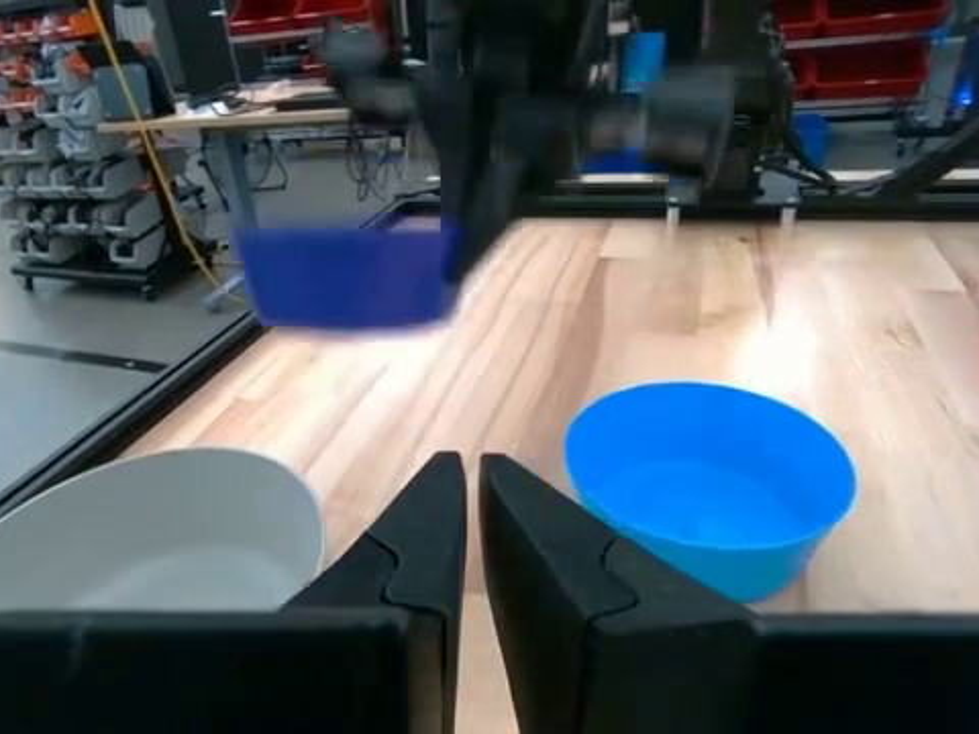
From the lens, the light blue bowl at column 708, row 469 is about 0.35 m away.
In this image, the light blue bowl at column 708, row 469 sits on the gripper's right.
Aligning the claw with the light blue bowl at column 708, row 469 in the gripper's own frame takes 0.15 m right and 0.11 m down.
